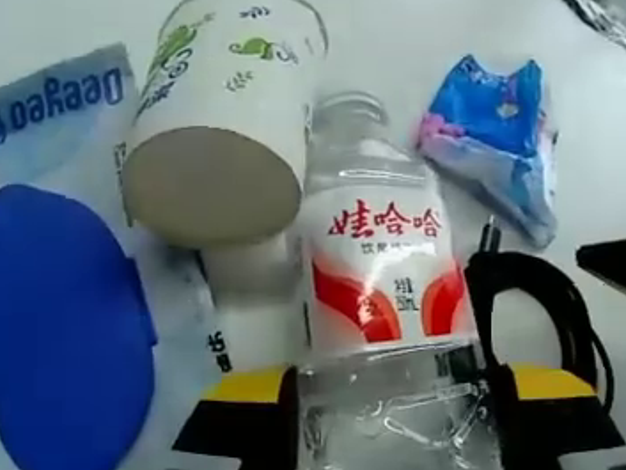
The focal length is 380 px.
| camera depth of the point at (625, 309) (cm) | 20.8 |
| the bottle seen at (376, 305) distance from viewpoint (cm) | 9.9 |
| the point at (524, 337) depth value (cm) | 17.0 |
